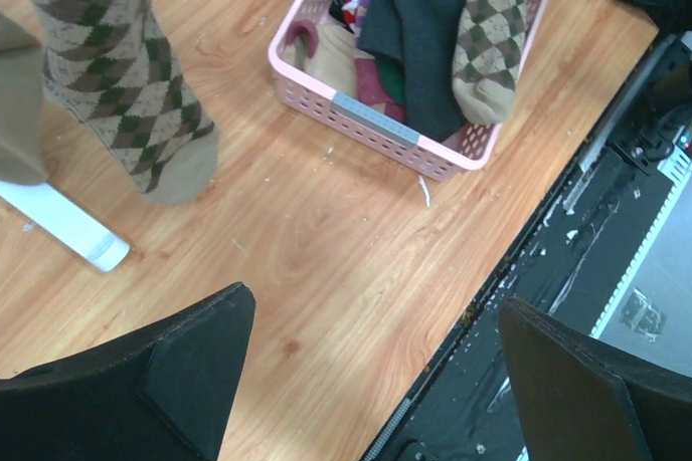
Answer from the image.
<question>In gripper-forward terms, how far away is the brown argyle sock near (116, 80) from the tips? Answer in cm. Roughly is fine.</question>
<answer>About 13 centimeters.</answer>
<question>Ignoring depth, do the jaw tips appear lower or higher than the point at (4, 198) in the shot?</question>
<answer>Lower.</answer>
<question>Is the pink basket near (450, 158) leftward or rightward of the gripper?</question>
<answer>Right.</answer>
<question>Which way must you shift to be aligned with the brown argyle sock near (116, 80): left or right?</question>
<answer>Left.</answer>
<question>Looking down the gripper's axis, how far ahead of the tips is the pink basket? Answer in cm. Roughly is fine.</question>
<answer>About 22 centimeters.</answer>
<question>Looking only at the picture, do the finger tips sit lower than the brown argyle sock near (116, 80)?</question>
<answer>Yes.</answer>
